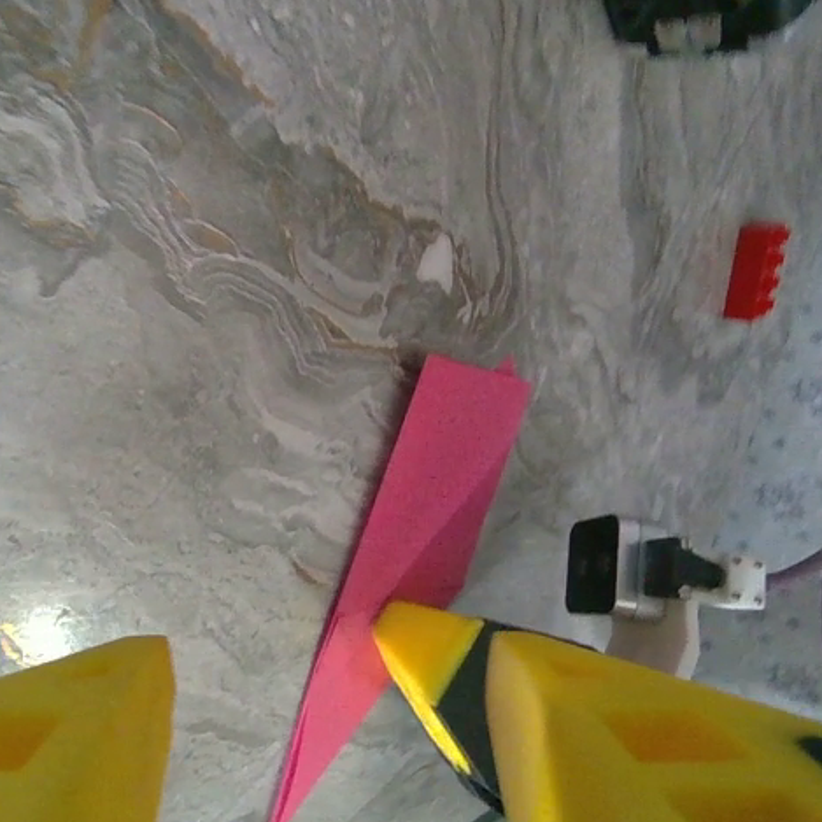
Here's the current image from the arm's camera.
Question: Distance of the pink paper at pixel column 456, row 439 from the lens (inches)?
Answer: Depth: 10.4 in.

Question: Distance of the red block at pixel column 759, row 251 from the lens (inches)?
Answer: Depth: 18.0 in.

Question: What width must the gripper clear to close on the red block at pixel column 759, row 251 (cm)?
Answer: Probably around 3.0 cm.

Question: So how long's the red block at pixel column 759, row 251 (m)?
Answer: Probably 0.065 m.

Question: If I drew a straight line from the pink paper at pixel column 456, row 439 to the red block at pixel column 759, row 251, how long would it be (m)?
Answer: I'd say 0.333 m.

